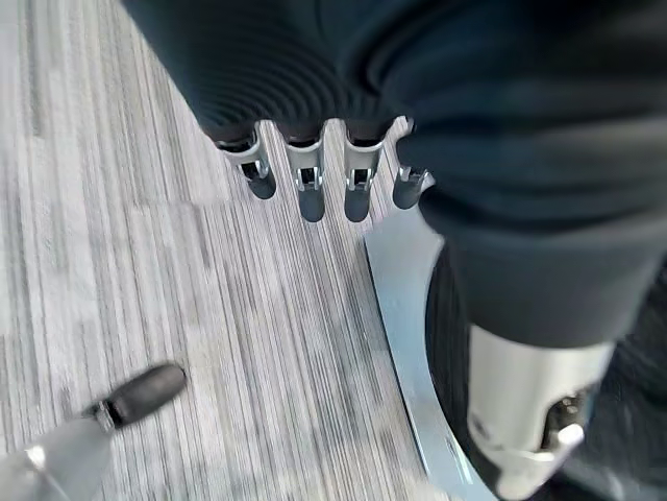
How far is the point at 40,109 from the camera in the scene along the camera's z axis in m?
0.542

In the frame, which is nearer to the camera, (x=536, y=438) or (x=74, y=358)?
(x=536, y=438)

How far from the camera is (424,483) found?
2.176 ft

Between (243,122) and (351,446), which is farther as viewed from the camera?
(351,446)

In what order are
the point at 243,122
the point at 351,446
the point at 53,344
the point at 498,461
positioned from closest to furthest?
the point at 243,122
the point at 498,461
the point at 53,344
the point at 351,446

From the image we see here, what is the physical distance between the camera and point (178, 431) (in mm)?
527

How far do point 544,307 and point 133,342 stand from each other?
60.9 cm

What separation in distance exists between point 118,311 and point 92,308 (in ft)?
0.116

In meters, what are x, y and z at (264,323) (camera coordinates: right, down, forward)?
(-0.147, 0.102, 0.620)

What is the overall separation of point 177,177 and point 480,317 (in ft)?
2.181

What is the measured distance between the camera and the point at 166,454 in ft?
1.685

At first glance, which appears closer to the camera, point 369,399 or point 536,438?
point 536,438

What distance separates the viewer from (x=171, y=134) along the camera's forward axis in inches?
24.73

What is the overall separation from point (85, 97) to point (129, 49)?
13.7 centimetres

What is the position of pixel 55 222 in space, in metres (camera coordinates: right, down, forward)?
(-0.455, -0.075, 0.519)

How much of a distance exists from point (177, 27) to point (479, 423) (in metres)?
0.113

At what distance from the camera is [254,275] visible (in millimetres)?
633

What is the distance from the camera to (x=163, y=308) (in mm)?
556

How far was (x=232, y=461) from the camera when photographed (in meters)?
0.549

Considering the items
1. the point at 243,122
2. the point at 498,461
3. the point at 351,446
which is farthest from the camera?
the point at 351,446

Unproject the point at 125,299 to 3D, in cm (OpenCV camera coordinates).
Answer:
(-35.4, 4.8, 53.7)

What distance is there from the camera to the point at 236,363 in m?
0.584

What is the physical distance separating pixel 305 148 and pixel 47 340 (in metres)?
0.581
